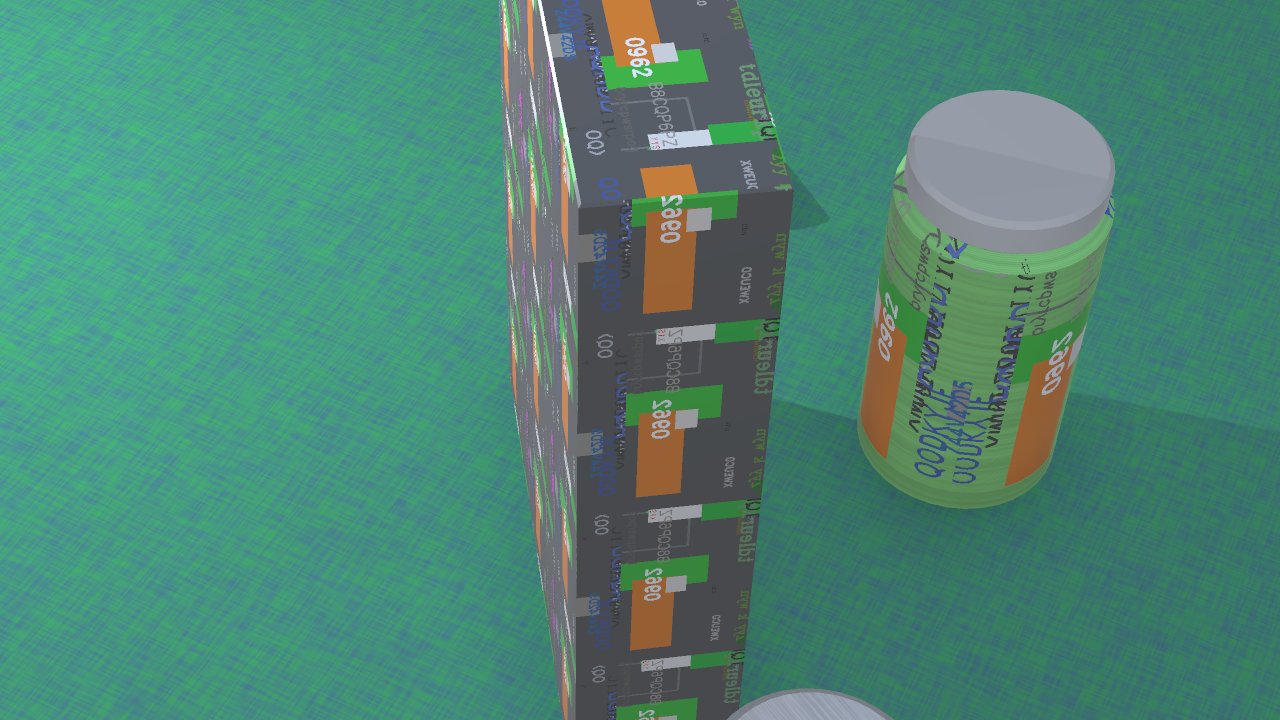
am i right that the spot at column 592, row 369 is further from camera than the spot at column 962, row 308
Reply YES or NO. NO
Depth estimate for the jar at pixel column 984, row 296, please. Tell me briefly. It's 739 mm away.
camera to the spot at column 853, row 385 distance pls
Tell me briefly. 872 mm, roughly.
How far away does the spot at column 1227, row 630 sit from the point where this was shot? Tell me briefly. 795 mm from the camera.
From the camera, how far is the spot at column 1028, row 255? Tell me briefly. It's roughly 729 mm from the lens.
